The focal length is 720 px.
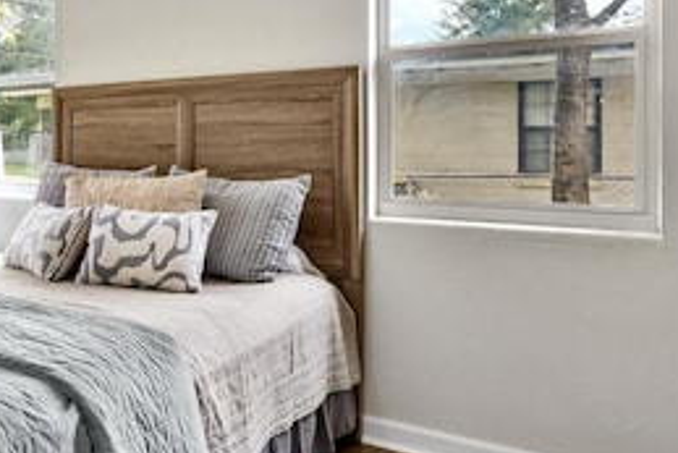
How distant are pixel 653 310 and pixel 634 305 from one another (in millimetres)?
51

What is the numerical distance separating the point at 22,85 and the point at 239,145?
5.38 feet

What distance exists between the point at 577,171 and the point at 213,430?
1.61 metres

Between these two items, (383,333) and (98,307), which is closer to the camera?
(98,307)

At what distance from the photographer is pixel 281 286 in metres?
2.67

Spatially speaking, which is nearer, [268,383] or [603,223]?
[268,383]

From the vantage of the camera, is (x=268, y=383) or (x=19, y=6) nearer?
(x=268, y=383)

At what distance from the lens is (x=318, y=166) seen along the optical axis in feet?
9.81

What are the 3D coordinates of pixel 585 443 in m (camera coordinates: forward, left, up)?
(2.79, -0.78, -0.71)

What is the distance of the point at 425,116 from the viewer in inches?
118

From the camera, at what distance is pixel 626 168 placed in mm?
2734

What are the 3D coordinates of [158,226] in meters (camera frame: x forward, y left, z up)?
(2.53, 0.66, 0.00)

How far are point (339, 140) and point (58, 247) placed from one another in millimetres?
1187

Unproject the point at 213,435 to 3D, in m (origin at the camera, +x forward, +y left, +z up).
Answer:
(1.97, 0.35, -0.55)

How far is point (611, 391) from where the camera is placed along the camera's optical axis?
2.74 meters

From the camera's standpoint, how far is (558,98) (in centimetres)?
280

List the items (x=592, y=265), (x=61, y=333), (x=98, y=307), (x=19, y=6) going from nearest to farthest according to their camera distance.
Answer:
1. (x=61, y=333)
2. (x=98, y=307)
3. (x=592, y=265)
4. (x=19, y=6)

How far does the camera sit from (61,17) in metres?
3.53

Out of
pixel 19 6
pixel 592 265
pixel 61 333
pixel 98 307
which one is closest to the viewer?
pixel 61 333

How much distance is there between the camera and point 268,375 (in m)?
2.31

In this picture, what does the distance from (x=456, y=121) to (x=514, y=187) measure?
1.06ft

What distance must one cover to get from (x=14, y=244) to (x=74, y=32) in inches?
53.3

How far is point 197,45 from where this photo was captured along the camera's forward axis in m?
3.22
